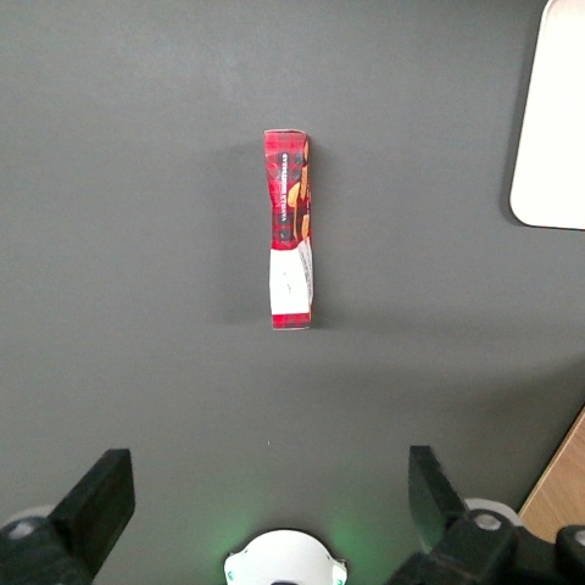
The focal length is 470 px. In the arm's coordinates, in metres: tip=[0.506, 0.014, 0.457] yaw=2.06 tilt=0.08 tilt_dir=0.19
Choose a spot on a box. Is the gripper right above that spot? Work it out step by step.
Box: pixel (287, 146)
Where the gripper would land: (296, 268)
Gap right in the picture ≈ -0.007 m
Gap up in the picture ≈ 0.125 m
Picture right, in the arm's axes = (cos(yaw), sin(yaw)) = (cos(2.06), sin(2.06)) = (-0.470, 0.883)
Picture up, in the arm's axes = (-sin(yaw), cos(yaw)) = (-0.883, -0.470)
Move = gap right * picture right + gap up * picture up = -0.007 * (-0.470, 0.883) + 0.125 * (-0.883, -0.470) = (-0.107, -0.065) m
New position = tip + move = (0.506, 0.014) + (-0.107, -0.065) = (0.399, -0.051) m
Length of the move = sqrt((-0.107)^2 + (-0.065)^2) = 0.125 m
Lined up (within 0.02 m)? 0.125 >= 0.02, so no
